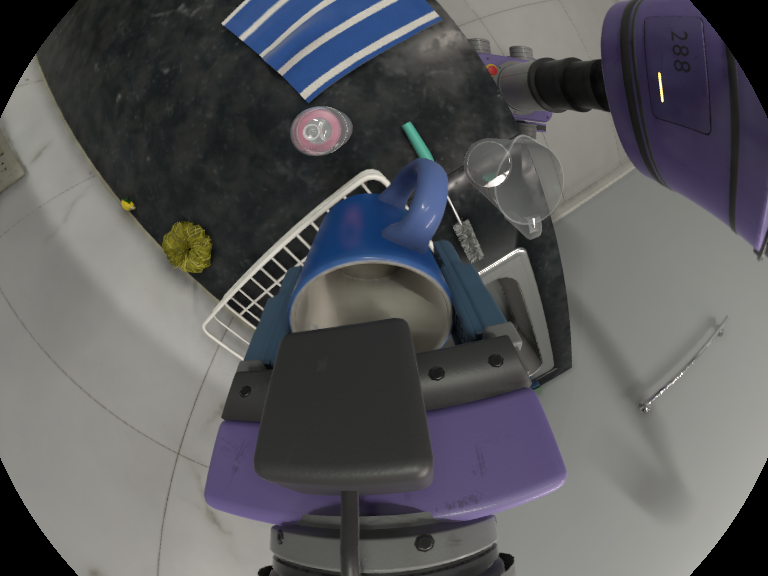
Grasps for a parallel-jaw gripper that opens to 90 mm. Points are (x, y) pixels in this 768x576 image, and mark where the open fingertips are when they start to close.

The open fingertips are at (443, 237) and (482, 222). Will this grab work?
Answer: Yes

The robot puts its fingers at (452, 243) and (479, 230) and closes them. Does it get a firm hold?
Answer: Yes

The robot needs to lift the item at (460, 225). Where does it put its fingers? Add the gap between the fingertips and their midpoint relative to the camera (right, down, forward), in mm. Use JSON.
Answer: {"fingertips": [[452, 239], [477, 226]], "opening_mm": 46, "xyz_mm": [128, -86, 379]}

